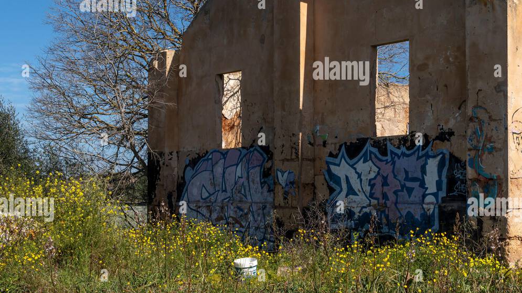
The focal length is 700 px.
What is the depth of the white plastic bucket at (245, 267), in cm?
918.0
